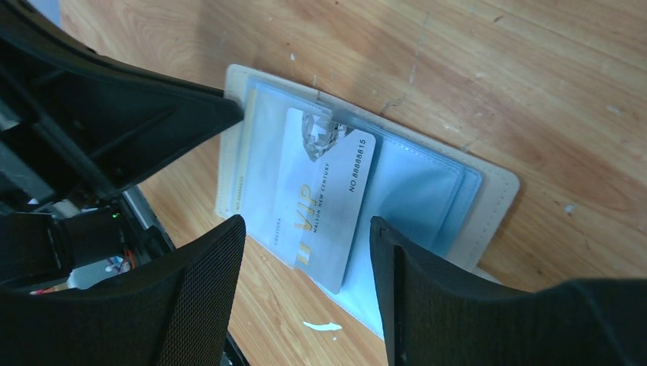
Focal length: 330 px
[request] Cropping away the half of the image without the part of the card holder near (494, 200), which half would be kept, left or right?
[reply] right
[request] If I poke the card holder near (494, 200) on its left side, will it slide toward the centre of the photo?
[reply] no
